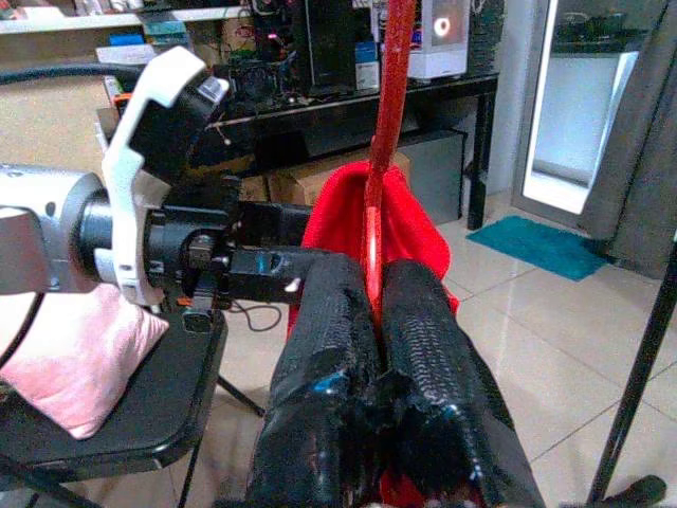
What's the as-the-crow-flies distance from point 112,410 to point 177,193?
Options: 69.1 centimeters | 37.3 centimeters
69.1 centimeters
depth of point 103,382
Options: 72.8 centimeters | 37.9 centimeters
72.8 centimeters
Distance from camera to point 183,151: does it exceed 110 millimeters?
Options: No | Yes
Yes
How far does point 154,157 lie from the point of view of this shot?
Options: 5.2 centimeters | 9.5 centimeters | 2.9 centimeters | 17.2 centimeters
17.2 centimeters
